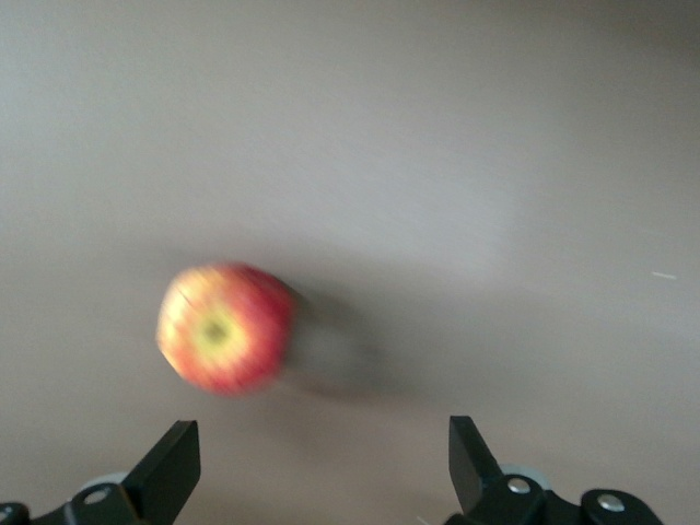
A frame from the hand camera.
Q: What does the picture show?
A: A red and yellow apple rests on a plain greyish surface, with two black gripper fingers at the bottom edge.
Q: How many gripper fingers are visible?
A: Two
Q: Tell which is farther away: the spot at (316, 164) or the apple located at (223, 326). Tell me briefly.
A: Farther: the spot at (316, 164)
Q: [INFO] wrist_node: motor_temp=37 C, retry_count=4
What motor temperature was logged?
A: 37 C
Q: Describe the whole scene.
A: A slightly blurry red and yellow apple sits on a plain, light greyish surface and casts a soft shadow to its right. Two black gripper fingers with metal screws reach in from the bottom left and bottom right. The rest of the surface is mostly bare.
